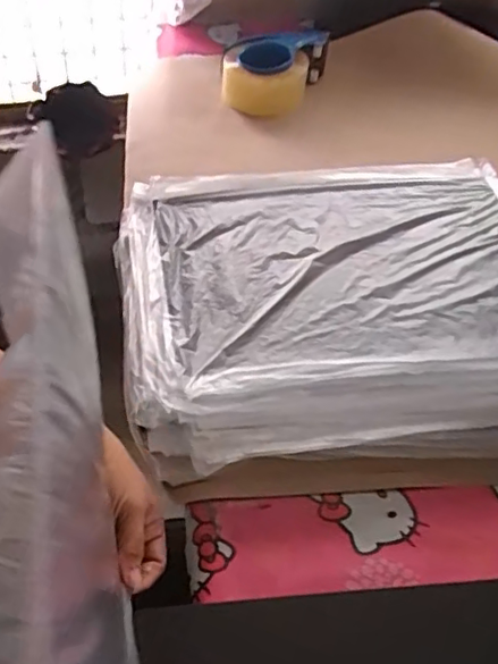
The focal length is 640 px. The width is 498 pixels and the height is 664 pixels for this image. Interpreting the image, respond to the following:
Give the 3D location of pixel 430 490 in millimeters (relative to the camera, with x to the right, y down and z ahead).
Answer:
(152, 140, 560)

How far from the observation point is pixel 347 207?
0.718 metres

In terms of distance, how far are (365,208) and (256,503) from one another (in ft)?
1.144

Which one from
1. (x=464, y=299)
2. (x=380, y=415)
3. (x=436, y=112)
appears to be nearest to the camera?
(x=380, y=415)

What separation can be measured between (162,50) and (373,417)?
78.8cm

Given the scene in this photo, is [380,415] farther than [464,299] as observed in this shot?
No

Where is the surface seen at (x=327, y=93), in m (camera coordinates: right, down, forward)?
(0.111, -0.356, 1.037)

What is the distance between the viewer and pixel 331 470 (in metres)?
0.566

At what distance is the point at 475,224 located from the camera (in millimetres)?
720

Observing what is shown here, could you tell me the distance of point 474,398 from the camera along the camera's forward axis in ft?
1.917

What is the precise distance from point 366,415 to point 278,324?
113 millimetres

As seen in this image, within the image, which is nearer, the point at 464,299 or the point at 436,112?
the point at 464,299

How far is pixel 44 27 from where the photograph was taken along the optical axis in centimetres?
112.4

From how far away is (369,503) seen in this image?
548 mm

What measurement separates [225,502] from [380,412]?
154 millimetres

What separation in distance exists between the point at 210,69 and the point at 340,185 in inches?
14.91

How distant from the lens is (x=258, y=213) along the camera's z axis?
700 mm

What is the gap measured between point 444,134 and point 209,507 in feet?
2.361

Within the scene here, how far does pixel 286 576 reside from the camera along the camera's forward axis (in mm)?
501

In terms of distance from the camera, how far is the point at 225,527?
0.524 m

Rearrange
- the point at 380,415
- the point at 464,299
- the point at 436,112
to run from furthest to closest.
the point at 436,112
the point at 464,299
the point at 380,415

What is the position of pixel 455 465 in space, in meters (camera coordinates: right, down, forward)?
(0.175, 0.121, 0.574)
